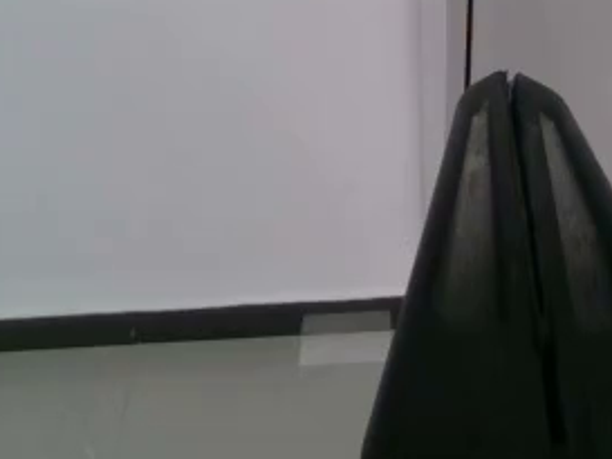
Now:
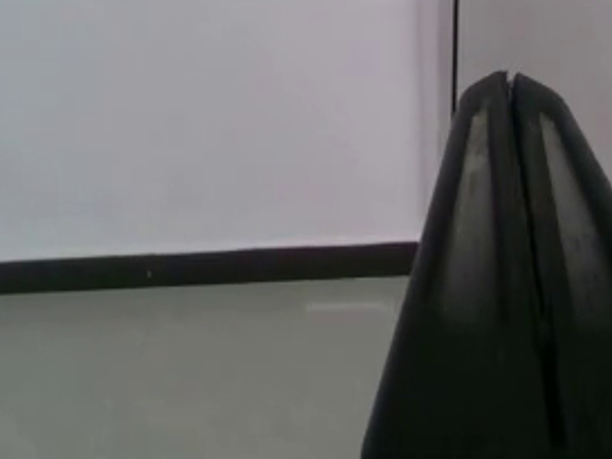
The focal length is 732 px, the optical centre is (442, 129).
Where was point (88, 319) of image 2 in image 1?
[66, 381]
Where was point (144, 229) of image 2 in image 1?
[125, 287]
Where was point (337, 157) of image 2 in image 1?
[332, 213]
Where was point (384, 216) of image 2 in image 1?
[377, 270]
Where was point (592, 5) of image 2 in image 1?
out of view
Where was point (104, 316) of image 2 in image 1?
[83, 378]
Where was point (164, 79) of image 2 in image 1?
[143, 136]
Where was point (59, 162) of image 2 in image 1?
[31, 221]
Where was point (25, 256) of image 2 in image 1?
out of view
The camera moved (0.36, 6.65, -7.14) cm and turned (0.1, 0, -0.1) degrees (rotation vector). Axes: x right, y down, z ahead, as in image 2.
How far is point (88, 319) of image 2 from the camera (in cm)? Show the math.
Match in image 1: (66, 381)
Lens distortion: small
Corrected for the turn = (66, 381) rotated by (-0.1, 0, 0.1) degrees = (65, 382)
Parallax in y = 382 - 319 = 63 px
Pixels from centre = 382 - 129 = 253 px
Depth = (focal length * move down - pixels from centre * move ahead) / parallax = (732 * 6.65 - 253 * (-7.14)) / 63 = (4867.8 - (-1806.42)) / 63 = 6674.22 / 63 = 105.9 cm
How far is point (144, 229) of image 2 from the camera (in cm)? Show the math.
Match in image 1: (125, 287)
Lens distortion: small
Corrected for the turn = (125, 287) rotated by (-0.1, 0, 0.1) degrees = (125, 288)
Parallax in y = 288 - 229 = 59 px
Pixels from centre = 288 - 129 = 159 px
Depth = (focal length * move down - pixels from centre * move ahead) / parallax = (732 * 6.65 - 159 * (-7.14)) / 59 = (4867.8 - (-1135.26)) / 59 = 6003.06 / 59 = 101.7 cm
